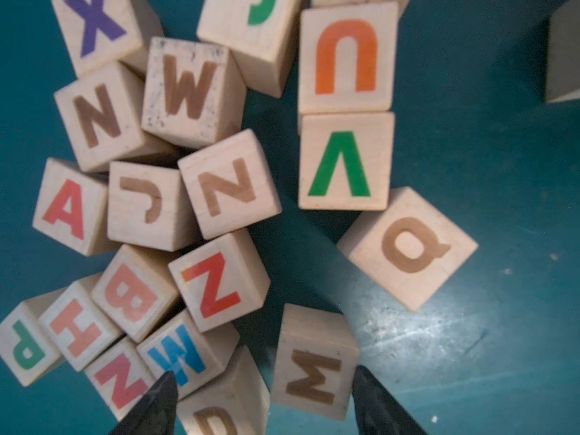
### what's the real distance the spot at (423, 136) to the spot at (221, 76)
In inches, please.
roughly 3.3 inches

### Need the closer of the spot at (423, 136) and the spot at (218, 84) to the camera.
the spot at (218, 84)

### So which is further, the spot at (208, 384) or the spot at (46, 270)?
the spot at (46, 270)

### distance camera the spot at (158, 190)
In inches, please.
roughly 3.5 inches

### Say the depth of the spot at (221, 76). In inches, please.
roughly 3.3 inches

